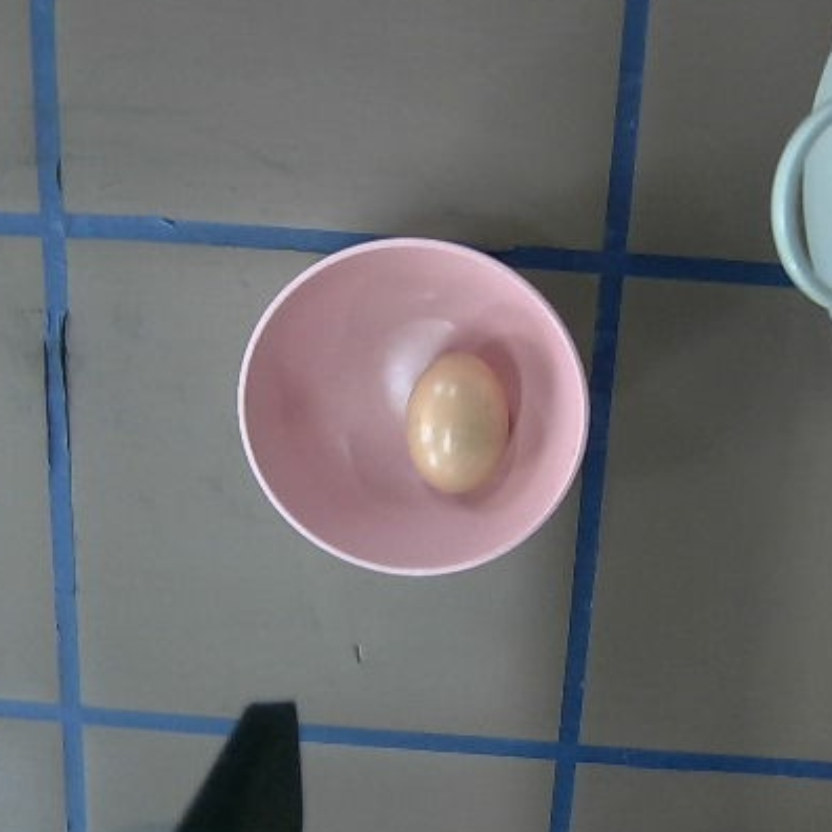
**Left or right: which way must the jaws travel to line up with the egg?**
left

**What vertical offset, in the gripper frame, lies between the egg and the gripper's approach axis?**
up 0.6 inches

**From the tips of the fingers, how far forward along the approach axis is the egg?**
9.4 inches

